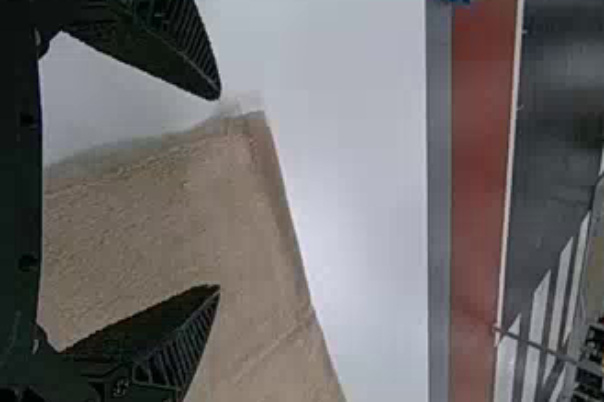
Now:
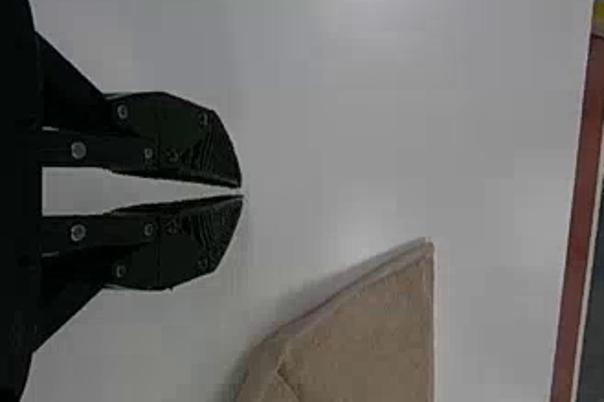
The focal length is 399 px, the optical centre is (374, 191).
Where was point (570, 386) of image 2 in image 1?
[495, 302]
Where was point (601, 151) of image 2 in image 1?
[513, 73]
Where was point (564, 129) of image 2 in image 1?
[397, 19]
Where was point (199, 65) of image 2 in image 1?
out of view
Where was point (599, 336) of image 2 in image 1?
[520, 253]
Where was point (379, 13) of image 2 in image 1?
out of view
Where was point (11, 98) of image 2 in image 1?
out of view
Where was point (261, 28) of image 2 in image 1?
out of view
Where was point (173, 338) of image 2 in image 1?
out of view
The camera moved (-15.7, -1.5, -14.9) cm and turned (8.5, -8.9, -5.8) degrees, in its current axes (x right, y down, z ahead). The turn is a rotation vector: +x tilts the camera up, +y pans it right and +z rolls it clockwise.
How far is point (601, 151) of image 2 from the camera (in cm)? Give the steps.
Match in image 1: (513, 73)
Lens distortion: small
Without the rotation = (513, 73) rotated by (-8.5, 8.9, 5.8) degrees = (590, 147)
Parallax in x = 590 - 601 = -11 px
Pixels from centre = 590 - 374 = 216 px
Depth = (focal length · move right - pixels from centre · move ahead) / parallax = (399 · (-15.7) - 216 · (-14.9)) / (-11) = (-6264.3 - (-3218.4)) / (-11) = -3045.9 / (-11) = 276.9 cm
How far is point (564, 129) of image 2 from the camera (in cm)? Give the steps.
Match in image 1: (397, 19)
Lens distortion: small
Without the rotation = (397, 19) rotated by (-8.5, 8.9, 5.8) degrees = (472, 88)
Parallax in x = 472 - 564 = -92 px
Pixels from centre = 472 - 374 = 98 px
Depth = (focal length · move right - pixels from centre · move ahead) / parallax = (399 · (-15.7) - 98 · (-14.9)) / (-92) = (-6264.3 - (-1460.2)) / (-92) = -4804.1 / (-92) = 52.2 cm
